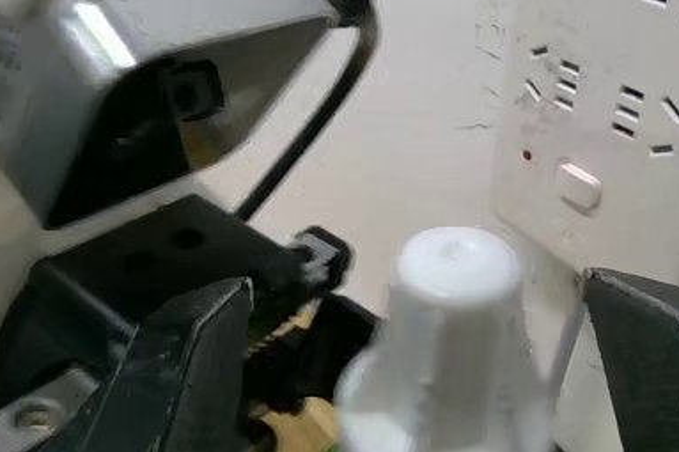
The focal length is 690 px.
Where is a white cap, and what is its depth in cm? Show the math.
Position in the image: (445, 438)
Opposite edges: (340, 412), (552, 405)
Apparent size = √((552 - 340)² + (412 - 405)²) = 212 px
Actual size ≈ 3.0 cm
Depth = focal length × actual size / apparent size = 690 × 3.0 / 212 = 9.8 cm
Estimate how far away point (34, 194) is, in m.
0.102
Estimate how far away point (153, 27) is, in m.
0.084
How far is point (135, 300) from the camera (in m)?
0.121
